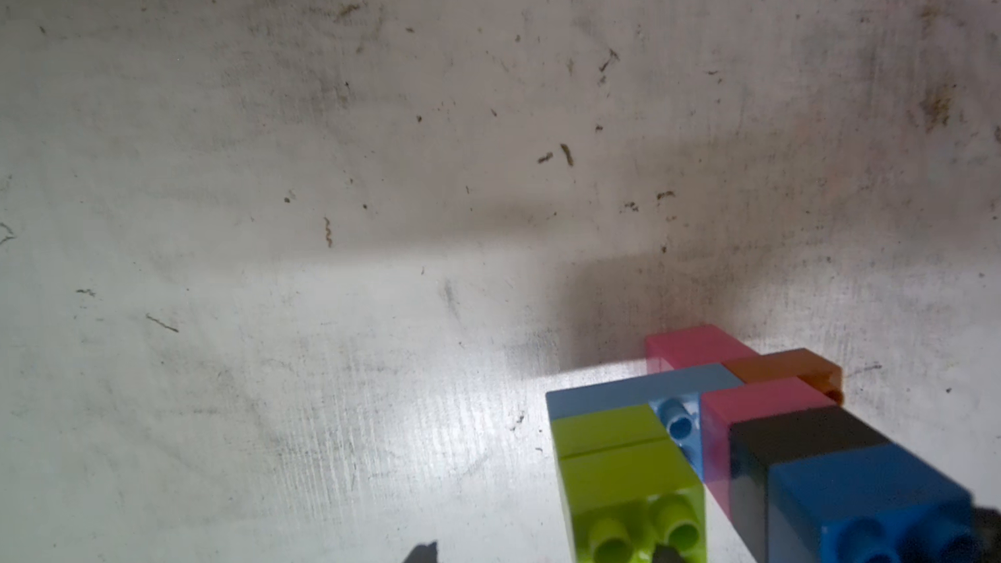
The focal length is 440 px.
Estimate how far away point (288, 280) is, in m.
0.17
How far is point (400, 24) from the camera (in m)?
0.16
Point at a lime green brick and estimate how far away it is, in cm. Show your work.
Pixel: (629, 489)
Opposite edges: (571, 545), (704, 521)
Size in the image = sqrt((704 - 571)^2 + (545 - 521)^2) = 135 px
True size: about 3.1 cm
Distance = focal length * true size / size in the image = 440 * 3.1 / 135 = 10.1 cm
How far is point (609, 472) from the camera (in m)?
0.11
